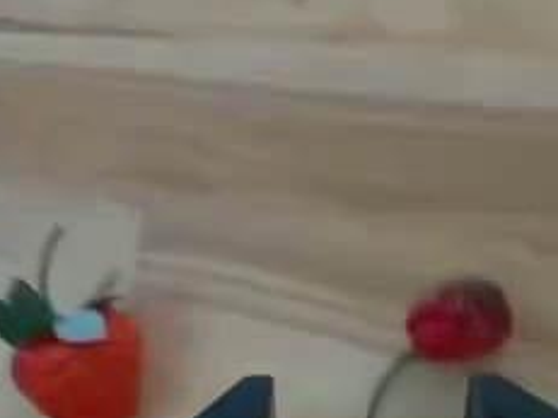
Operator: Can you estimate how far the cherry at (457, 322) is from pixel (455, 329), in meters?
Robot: 0.002 m
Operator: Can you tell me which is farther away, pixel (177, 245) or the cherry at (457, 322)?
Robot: pixel (177, 245)
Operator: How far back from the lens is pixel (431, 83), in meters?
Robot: 0.195 m
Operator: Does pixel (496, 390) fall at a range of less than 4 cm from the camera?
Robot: nope
